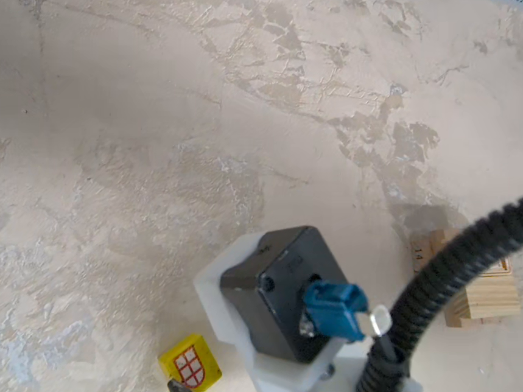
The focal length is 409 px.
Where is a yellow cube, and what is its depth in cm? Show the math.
Location: (190, 365)
Endpoints: (176, 345), (207, 388)
Size in pixels = √((207 − 176)² + (388 − 345)²) = 53 px
True size ≈ 3.2 cm
Distance = focal length × true size ÷ size in pixels = 409 × 3.2 ÷ 53 = 24.7 cm
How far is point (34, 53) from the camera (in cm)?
28.9
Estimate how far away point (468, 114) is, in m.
0.444
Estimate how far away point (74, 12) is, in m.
0.307
